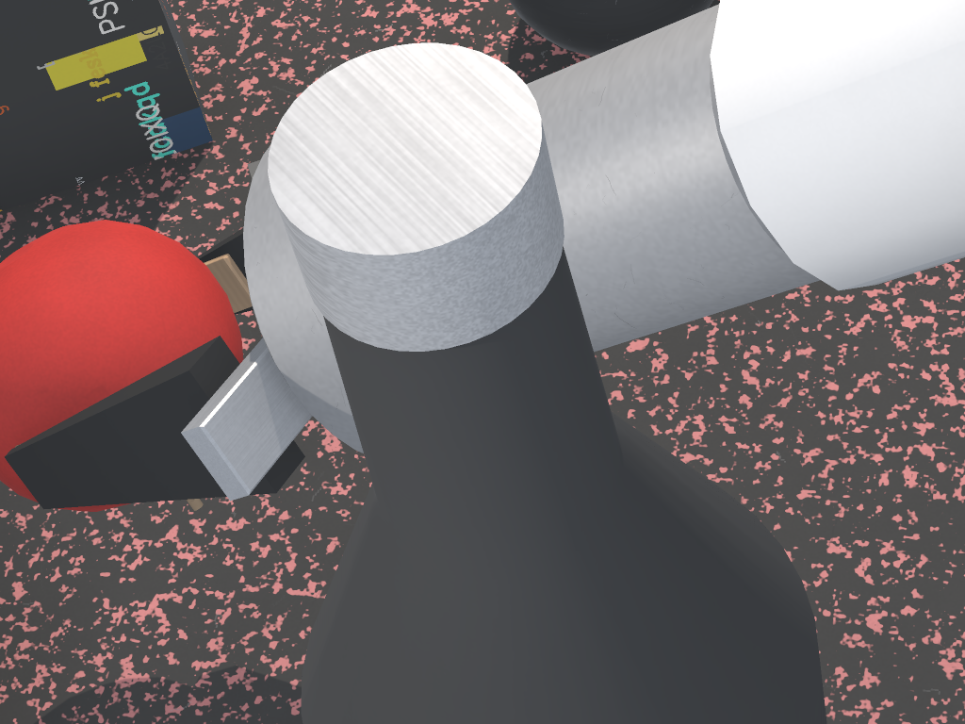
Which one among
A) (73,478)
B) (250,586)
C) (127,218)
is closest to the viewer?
(73,478)

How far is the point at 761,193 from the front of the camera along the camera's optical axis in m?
0.384

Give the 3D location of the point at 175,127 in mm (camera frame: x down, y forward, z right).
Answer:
(-65, 672, -86)

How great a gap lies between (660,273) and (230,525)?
0.222 meters

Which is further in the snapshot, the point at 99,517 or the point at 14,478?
the point at 99,517

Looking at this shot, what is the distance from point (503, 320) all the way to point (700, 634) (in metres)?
0.073

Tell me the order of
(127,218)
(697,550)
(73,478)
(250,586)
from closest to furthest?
(697,550)
(73,478)
(250,586)
(127,218)

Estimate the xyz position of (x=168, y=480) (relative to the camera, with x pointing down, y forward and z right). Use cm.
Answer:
(2.3, 46.5, -6.1)

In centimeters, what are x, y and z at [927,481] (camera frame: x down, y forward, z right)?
(2.9, 57.5, 10.7)

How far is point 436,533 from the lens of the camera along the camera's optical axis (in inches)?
11.56

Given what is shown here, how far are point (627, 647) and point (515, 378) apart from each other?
2.09 inches

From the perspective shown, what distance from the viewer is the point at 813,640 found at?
343 mm

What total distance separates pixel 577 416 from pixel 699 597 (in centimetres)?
4.4

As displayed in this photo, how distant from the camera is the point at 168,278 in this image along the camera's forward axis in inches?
19.75

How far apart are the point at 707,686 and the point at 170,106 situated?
1.254 ft

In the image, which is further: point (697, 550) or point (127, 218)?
point (127, 218)

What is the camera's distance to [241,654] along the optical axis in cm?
57.9

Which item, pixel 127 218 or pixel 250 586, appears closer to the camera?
pixel 250 586

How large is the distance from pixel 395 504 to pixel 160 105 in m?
0.387

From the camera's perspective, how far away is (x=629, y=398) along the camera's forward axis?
0.604 metres

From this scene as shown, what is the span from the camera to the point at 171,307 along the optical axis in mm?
498

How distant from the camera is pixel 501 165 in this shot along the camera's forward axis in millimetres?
254

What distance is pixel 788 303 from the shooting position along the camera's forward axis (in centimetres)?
61.3
